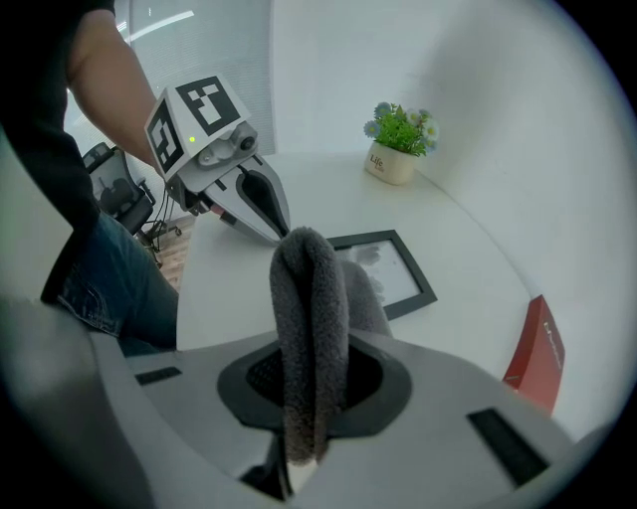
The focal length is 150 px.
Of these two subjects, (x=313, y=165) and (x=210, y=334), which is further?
(x=313, y=165)

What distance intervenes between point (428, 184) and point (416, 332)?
16.44 inches

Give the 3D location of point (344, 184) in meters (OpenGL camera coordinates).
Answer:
(0.055, 0.146, -0.305)

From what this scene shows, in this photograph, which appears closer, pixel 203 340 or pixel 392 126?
pixel 203 340

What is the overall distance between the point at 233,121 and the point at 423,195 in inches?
15.57

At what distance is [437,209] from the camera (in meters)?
0.282

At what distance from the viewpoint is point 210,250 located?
0.603 ft

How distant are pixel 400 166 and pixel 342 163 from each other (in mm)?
159

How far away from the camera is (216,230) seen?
0.206m

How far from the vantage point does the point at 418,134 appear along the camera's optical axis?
0.753 feet

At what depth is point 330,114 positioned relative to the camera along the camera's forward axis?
3.185 feet

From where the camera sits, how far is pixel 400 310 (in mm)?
143

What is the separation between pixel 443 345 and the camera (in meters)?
0.126

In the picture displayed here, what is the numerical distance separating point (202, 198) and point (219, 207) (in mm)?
21

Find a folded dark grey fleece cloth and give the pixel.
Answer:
(310, 299)

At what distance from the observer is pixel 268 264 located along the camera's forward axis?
177 mm

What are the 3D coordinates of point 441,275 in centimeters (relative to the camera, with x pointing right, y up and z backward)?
(17.6, -3.5, -18.1)

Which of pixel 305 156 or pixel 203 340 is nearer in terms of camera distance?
pixel 203 340
